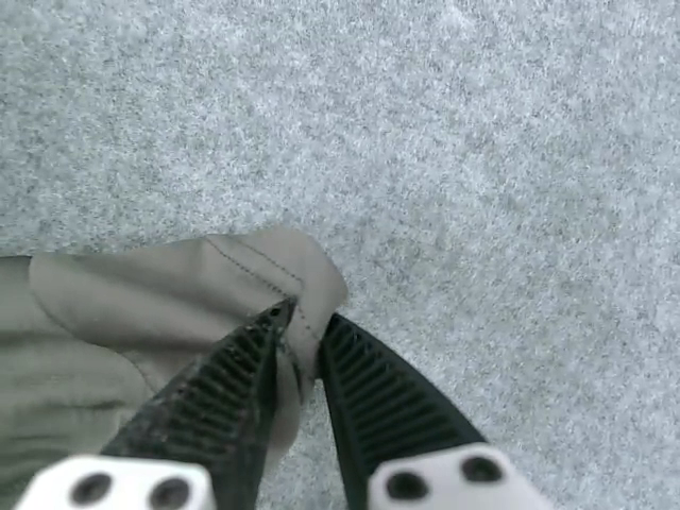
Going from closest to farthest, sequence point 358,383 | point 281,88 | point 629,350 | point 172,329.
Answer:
point 358,383 → point 172,329 → point 281,88 → point 629,350

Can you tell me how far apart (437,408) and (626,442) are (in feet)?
0.731

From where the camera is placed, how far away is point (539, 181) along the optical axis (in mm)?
230

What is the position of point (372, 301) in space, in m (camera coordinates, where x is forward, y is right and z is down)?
(0.225, 0.018, 0.024)

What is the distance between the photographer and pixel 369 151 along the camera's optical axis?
21.5cm

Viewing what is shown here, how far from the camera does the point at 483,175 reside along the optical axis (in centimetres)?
22.5

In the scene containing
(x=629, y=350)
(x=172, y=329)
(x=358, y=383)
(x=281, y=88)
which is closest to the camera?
(x=358, y=383)

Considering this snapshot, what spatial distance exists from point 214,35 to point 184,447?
0.576 feet

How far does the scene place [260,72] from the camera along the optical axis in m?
0.209

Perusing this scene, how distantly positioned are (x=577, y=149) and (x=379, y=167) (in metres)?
0.097

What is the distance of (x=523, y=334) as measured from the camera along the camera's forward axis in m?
0.240

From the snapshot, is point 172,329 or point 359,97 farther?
point 359,97

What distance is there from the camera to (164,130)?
20.5 centimetres

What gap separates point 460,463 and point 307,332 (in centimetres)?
6.0

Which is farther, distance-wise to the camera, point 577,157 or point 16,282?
point 577,157

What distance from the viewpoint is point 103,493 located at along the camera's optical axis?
0.242ft

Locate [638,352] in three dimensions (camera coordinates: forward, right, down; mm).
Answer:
(252, 158, 54)

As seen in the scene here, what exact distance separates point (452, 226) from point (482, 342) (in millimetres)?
60

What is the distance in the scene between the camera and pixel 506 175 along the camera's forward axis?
0.744 ft

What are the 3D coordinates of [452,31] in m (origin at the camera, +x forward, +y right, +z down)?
(0.216, 0.053, -0.097)

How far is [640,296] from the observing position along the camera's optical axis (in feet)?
0.814

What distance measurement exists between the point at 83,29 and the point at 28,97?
0.035 meters
